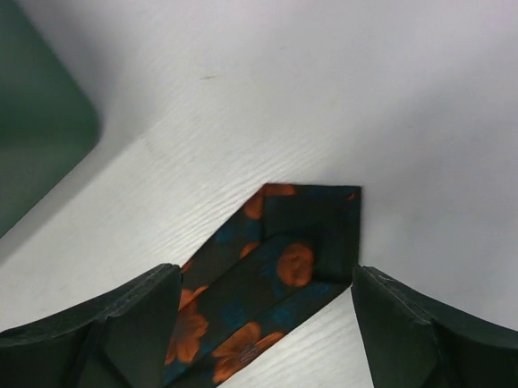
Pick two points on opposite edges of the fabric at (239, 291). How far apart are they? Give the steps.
True span ≈ 7.2 cm
Opposite edges: (203, 245), (277, 339)
Span in the image = √((277 − 203)² + (339 − 245)²) = 120 px
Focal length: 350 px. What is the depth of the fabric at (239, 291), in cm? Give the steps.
Depth = focal length × true span / span in the image = 350 × 7.2 / 120 = 21.0 cm
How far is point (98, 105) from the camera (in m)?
0.22
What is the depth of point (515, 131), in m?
0.18
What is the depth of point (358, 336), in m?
0.21
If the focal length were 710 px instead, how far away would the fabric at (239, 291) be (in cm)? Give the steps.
Depth = focal length × true span / span in the image = 710 × 7.2 / 120 = 42.6 cm
